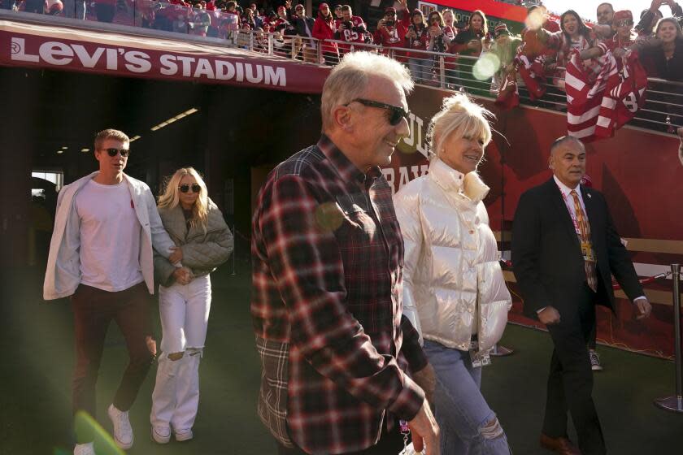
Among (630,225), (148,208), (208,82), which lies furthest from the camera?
(208,82)

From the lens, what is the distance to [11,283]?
44.8 feet

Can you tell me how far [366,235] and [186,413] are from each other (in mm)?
3416

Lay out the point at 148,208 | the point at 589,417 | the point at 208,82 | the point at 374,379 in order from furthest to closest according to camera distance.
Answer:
the point at 208,82 > the point at 148,208 > the point at 589,417 > the point at 374,379

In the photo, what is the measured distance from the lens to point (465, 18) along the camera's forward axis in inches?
1181

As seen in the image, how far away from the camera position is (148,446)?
4.36m

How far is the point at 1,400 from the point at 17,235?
13.2 m

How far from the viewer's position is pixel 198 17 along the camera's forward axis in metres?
15.5

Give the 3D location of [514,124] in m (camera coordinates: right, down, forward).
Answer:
(2.62, -1.56, 9.13)

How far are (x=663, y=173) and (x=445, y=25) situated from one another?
6.40m

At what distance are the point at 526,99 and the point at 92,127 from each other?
1740 centimetres

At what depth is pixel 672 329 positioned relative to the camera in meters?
7.05

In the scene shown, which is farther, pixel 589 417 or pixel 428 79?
pixel 428 79

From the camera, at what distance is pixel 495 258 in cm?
292

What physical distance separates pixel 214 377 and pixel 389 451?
480cm

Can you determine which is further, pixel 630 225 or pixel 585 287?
pixel 630 225

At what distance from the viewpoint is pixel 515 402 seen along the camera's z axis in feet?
18.0

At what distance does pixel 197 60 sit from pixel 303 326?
35.9 ft

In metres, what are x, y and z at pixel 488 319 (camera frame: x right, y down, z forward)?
(0.68, 0.43, 2.81)

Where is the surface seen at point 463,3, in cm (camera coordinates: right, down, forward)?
(605, -1115, 2998)

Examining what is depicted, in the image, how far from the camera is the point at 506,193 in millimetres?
9219

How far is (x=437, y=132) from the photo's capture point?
2916 millimetres

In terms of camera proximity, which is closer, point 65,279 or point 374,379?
point 374,379
